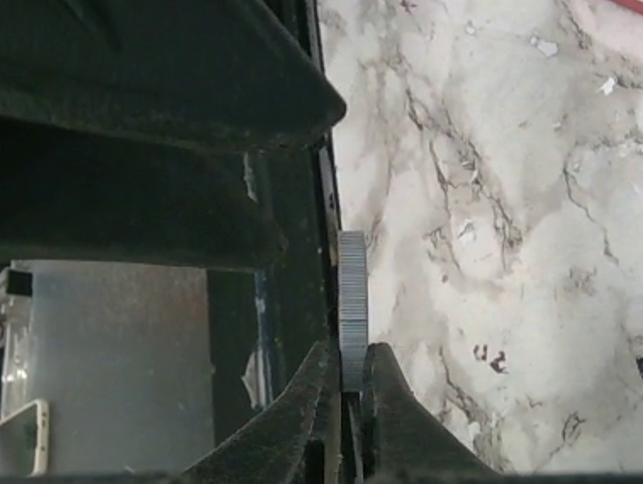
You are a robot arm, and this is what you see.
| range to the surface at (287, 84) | 107 mm |
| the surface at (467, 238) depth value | 329 mm |
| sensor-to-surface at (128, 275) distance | 619 mm |
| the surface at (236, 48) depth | 106 mm |
